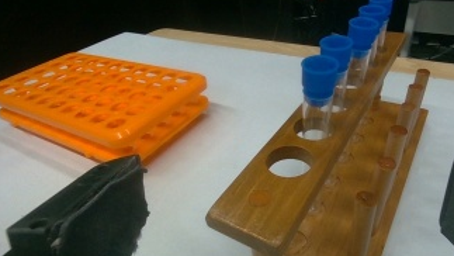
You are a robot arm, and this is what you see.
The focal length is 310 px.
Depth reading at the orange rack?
11 in
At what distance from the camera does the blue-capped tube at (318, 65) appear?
6 in
